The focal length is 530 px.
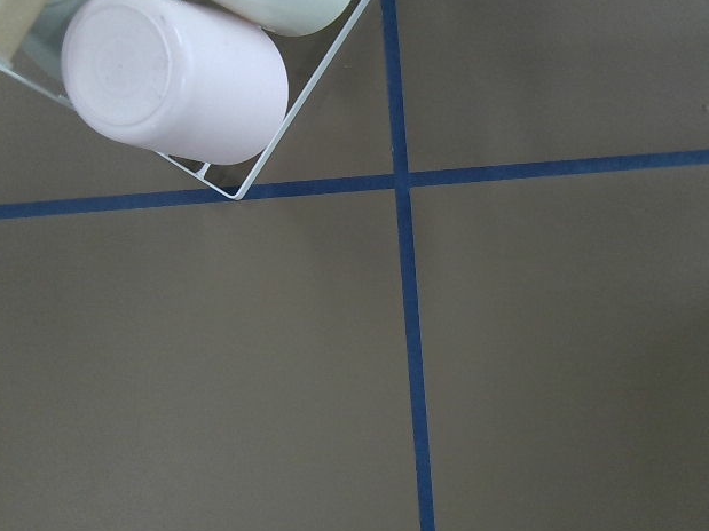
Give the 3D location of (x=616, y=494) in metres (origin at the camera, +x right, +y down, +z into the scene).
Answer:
(0.180, 0.157, 0.365)

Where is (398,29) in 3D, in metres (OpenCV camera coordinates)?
(0.029, -0.158, 0.357)

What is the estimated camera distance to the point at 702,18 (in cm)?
35.3

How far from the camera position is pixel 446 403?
0.365 m

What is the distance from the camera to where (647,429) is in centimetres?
36.3

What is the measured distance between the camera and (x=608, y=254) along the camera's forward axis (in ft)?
1.179

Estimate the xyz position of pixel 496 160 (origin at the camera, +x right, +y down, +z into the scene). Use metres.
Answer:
(0.095, -0.070, 0.359)

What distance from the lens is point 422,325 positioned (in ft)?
1.192

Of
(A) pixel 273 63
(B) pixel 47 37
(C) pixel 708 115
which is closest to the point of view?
(B) pixel 47 37

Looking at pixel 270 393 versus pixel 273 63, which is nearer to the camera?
pixel 273 63

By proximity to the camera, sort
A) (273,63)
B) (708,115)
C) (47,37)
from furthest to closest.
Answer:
(708,115) → (273,63) → (47,37)

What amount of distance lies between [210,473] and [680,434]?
32.4 centimetres

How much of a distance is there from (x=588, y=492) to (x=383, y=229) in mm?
229

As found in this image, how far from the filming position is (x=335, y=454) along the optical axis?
1.205 feet

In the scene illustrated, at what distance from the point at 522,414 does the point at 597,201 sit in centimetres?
15.3

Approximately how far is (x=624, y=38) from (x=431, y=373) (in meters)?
0.259

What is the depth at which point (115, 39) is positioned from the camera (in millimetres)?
195

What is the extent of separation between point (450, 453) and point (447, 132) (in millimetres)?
219

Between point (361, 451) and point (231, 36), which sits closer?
point (231, 36)

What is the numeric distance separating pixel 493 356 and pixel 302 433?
0.461 feet

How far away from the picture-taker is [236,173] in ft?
1.181

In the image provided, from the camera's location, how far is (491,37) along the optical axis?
0.356 metres
